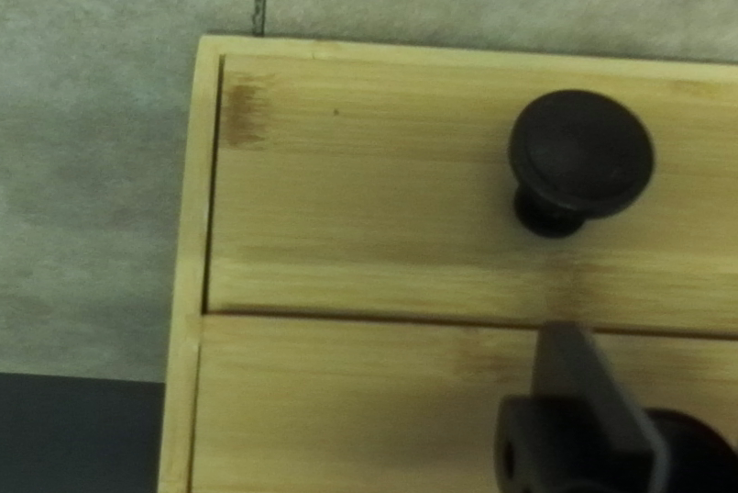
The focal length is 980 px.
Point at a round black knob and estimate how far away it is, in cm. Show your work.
Position in the image: (578, 137)
Edge pixels: (512, 168), (653, 154)
Apparent size = √((653 − 512)² + (168 − 154)²) = 142 px
Physical size ≈ 3.0 cm
Depth = focal length × physical size ÷ apparent size = 980 × 3.0 ÷ 142 = 20.7 cm
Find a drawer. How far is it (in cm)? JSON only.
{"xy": [365, 227], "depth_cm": 21.8}
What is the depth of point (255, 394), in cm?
19.3
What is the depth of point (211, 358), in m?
0.196
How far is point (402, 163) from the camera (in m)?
0.225
